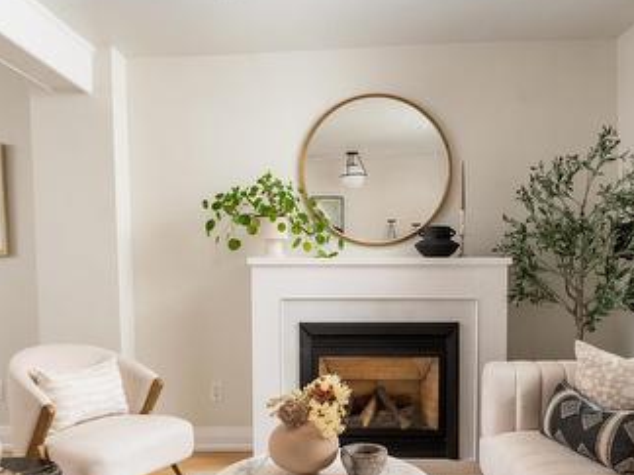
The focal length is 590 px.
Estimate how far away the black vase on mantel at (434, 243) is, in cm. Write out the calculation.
Opposite edges: (414, 245), (460, 245)
Physical span ≈ 25.3 cm
Span in the image = 460 - 414 = 46 px
Depth = focal length * physical span / span in the image = 590 * 25.3 / 46 = 324.5 cm
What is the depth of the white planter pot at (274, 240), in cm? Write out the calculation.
Opposite edges: (273, 222), (273, 257)
Physical span ≈ 20.2 cm
Span in the image = 257 - 222 = 35 px
Depth = focal length * physical span / span in the image = 590 * 20.2 / 35 = 340.5 cm
